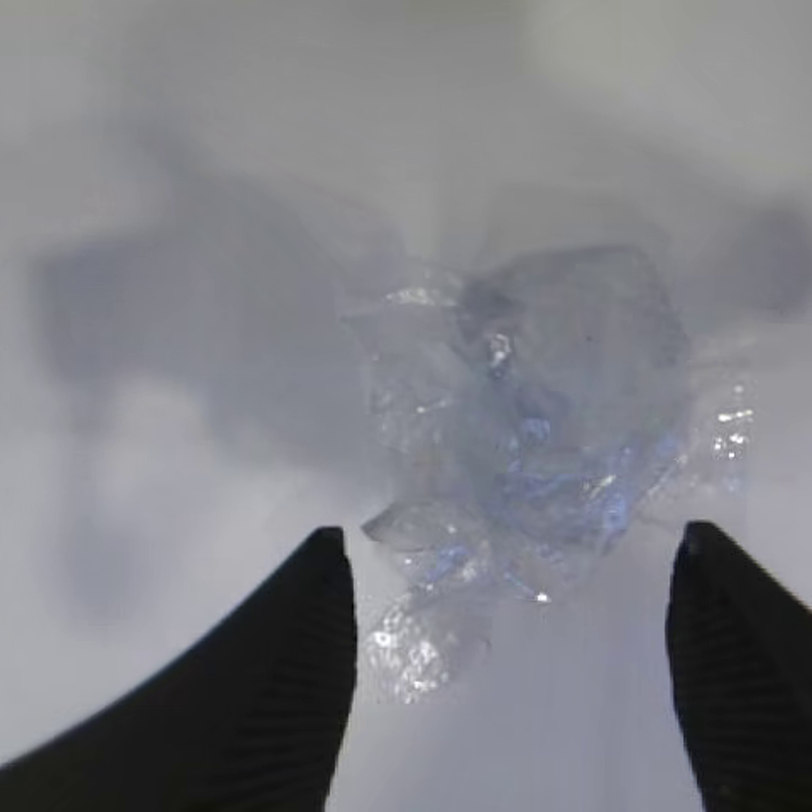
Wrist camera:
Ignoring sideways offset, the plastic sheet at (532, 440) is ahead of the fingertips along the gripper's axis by 55 mm.
